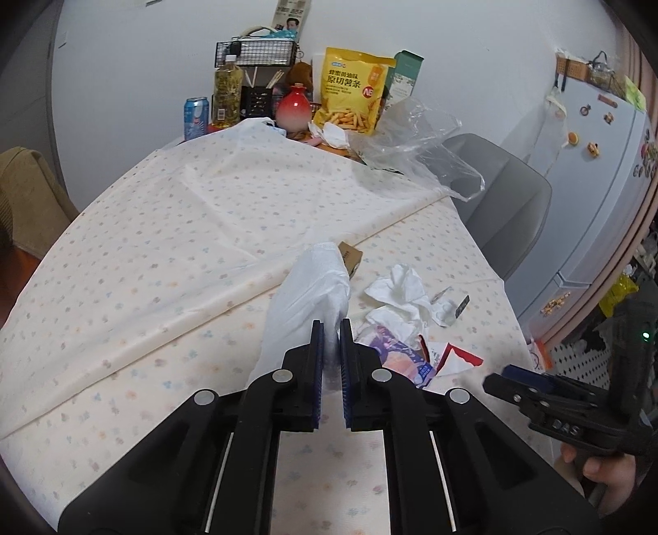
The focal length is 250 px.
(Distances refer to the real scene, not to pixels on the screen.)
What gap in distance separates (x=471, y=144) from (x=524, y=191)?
0.250 m

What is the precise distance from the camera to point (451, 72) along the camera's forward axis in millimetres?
689

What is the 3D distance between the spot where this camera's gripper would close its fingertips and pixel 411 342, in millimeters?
113

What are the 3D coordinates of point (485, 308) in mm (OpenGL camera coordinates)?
(206, -59, -283)

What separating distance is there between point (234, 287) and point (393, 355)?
149 mm

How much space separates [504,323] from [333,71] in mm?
730

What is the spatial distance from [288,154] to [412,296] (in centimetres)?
33.8

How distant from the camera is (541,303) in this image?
81.6 centimetres

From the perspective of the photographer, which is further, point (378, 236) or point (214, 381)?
point (378, 236)

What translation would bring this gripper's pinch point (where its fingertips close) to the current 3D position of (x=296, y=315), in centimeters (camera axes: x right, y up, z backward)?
(-1.7, 0.8, 0.0)

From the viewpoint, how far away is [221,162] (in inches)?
14.98

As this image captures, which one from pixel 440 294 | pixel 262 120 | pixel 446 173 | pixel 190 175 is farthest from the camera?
pixel 446 173

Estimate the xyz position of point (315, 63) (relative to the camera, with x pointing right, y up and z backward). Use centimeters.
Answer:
(-4.6, 69.9, -68.0)

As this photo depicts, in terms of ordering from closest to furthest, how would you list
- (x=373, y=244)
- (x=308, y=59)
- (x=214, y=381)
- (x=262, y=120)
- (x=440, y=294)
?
(x=214, y=381) < (x=440, y=294) < (x=373, y=244) < (x=262, y=120) < (x=308, y=59)

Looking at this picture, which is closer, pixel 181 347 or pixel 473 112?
pixel 181 347

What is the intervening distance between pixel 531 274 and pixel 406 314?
43.01 inches

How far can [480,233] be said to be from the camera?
67.7 centimetres

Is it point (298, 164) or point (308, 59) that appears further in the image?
point (308, 59)

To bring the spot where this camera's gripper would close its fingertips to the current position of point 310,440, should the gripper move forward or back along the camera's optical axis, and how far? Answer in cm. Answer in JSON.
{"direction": "forward", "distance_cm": 1.9}

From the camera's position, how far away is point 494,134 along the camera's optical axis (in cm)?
84.8

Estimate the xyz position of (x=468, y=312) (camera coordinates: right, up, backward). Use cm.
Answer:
(17.1, -5.9, -27.3)

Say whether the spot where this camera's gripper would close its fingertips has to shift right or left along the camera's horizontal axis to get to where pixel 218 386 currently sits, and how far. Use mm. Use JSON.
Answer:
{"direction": "left", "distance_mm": 85}

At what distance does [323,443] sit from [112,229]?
355mm

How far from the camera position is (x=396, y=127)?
1.303 ft

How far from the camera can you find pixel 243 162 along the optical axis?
0.393m

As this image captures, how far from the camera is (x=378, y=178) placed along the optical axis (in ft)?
1.610

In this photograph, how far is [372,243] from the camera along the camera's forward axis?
330 mm
